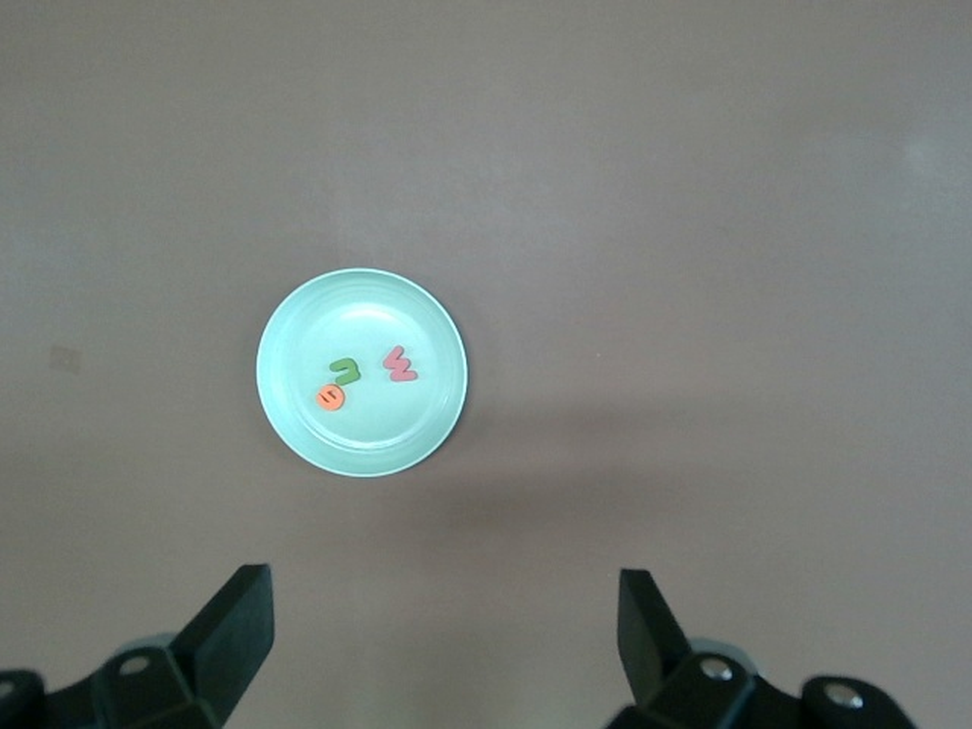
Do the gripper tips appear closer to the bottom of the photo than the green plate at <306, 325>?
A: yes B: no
A
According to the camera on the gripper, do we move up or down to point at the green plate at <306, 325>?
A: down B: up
B
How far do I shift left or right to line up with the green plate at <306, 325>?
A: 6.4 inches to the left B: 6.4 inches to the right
A
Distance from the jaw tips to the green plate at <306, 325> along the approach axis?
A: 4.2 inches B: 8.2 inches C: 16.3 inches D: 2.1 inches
C
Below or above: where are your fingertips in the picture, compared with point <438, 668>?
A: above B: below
A
